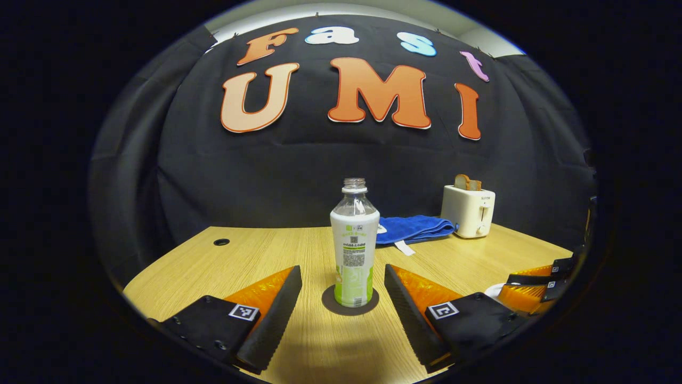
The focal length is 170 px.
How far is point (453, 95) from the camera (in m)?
0.466
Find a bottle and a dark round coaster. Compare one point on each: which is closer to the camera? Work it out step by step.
Bottle: pixel (354, 216), depth ≈ 17.7 cm
Dark round coaster: pixel (334, 307), depth ≈ 20.4 cm
Comparison: 17.7 < 20.4
Closer to the camera: bottle
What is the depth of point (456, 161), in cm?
54.1
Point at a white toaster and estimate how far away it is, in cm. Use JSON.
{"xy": [467, 204], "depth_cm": 40.2}
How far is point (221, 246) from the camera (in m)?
0.385
